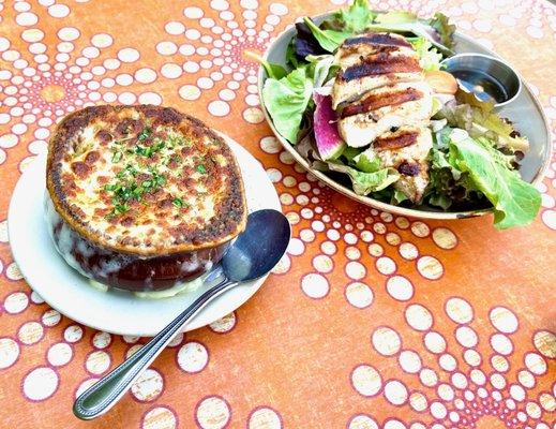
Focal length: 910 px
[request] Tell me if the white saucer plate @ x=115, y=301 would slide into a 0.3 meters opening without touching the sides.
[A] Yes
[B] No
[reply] [A]
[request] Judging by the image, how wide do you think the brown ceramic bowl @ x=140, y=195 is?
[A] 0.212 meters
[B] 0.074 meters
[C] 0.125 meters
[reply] [C]
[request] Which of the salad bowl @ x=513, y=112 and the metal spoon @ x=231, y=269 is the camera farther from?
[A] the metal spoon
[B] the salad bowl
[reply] [B]
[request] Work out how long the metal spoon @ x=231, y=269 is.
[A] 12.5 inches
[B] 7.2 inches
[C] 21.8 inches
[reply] [B]
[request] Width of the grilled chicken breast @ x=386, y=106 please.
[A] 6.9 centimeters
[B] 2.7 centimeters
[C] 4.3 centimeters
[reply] [A]
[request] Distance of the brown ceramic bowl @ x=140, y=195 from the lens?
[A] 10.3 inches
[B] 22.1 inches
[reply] [B]
